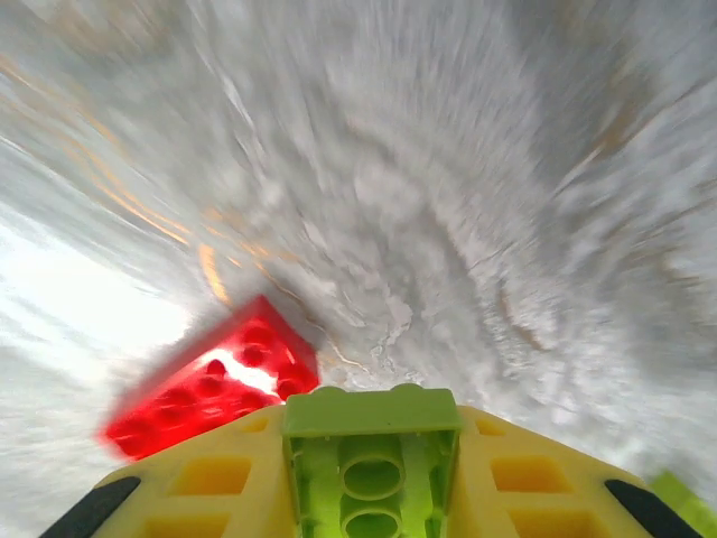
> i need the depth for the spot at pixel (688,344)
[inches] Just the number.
7.5
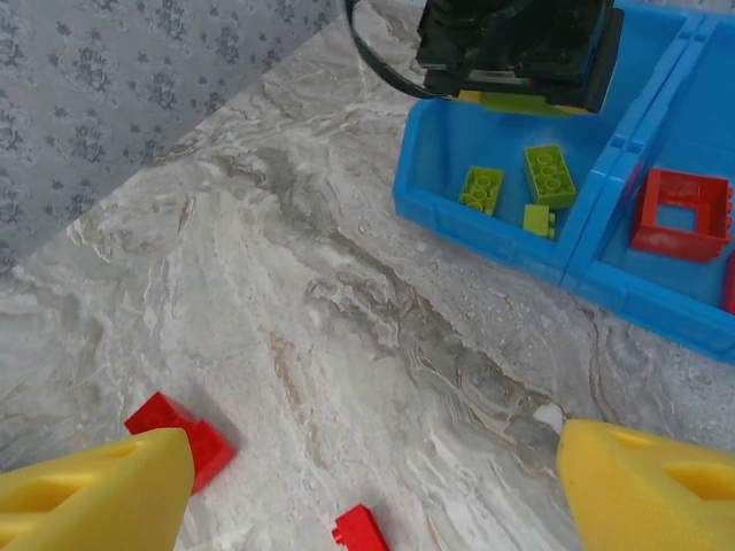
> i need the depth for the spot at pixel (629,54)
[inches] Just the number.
15.4
